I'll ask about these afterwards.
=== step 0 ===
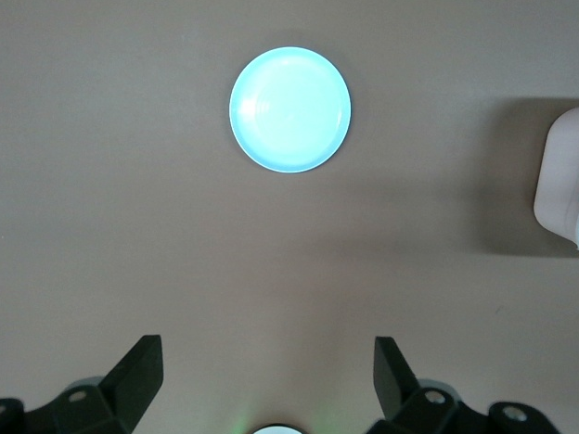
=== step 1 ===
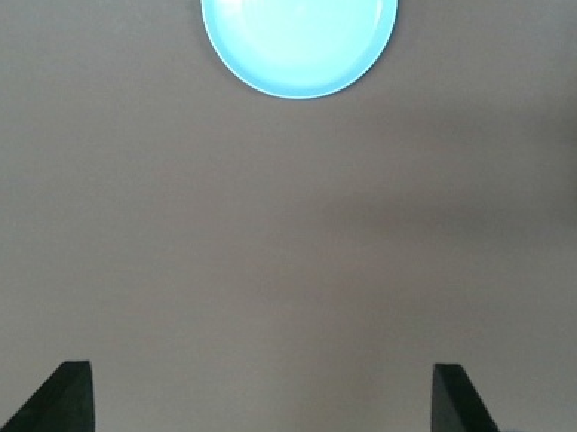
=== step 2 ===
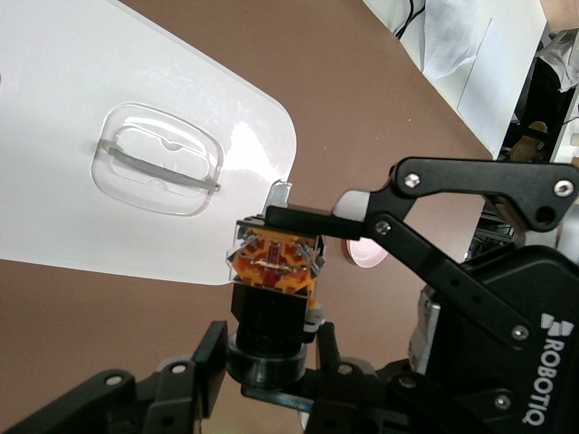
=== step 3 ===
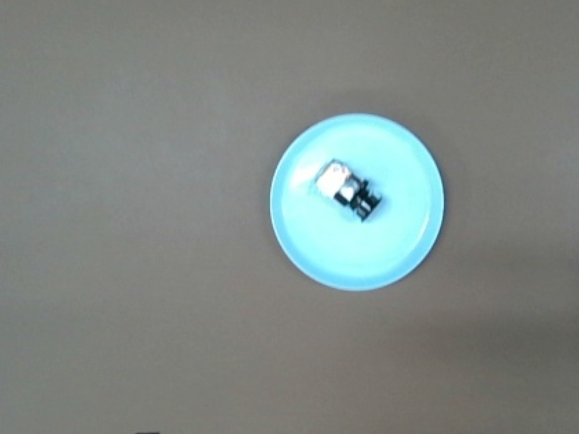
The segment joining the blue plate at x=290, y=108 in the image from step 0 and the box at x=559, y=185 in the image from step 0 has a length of 41.0 centimetres.
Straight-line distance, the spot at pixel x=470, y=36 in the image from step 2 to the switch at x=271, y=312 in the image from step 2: 108.9 centimetres.
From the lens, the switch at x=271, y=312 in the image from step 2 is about 12.1 centimetres away.
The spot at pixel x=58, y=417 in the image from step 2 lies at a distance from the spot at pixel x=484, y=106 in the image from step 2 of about 128.2 centimetres.
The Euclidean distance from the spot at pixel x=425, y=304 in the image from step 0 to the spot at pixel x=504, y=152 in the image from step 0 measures 28.6 centimetres.
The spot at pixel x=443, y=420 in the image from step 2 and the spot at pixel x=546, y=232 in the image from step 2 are 6.8 centimetres apart.
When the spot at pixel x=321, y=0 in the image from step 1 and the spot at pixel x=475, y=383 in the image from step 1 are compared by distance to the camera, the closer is the spot at pixel x=321, y=0 in the image from step 1.
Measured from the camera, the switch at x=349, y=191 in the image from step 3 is 56.9 centimetres away.
